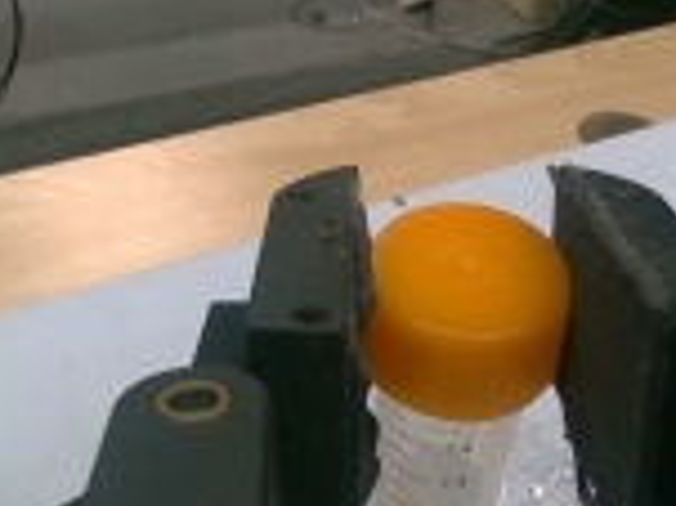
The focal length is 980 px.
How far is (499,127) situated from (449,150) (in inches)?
1.40

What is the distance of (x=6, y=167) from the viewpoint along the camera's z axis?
152.1 cm

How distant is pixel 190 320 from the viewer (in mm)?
342

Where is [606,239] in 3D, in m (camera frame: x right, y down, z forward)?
(0.025, -0.001, 0.090)

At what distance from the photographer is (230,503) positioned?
6.1 centimetres

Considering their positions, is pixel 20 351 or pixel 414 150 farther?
pixel 414 150

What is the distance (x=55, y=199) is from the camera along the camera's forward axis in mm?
416

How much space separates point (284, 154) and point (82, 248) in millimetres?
107

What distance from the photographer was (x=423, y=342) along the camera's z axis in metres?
0.094

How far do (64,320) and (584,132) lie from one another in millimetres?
281

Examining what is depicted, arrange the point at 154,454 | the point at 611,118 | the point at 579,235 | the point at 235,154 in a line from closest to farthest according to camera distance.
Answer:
the point at 154,454 < the point at 579,235 < the point at 235,154 < the point at 611,118

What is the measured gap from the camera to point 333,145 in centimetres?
46.4

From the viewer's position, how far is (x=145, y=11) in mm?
1941

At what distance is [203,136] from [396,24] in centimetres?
158.1

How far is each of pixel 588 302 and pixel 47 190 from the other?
36.1 cm

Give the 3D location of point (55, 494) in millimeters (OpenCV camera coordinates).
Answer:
(-82, 70, 285)

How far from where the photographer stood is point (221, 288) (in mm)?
354

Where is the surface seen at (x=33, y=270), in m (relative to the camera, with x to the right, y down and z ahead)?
(-0.119, 0.007, 0.382)

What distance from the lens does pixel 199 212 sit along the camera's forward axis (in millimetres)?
417

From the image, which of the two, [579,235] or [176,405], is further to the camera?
[579,235]

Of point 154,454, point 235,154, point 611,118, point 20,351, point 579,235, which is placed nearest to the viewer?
point 154,454

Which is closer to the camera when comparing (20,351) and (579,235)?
(579,235)
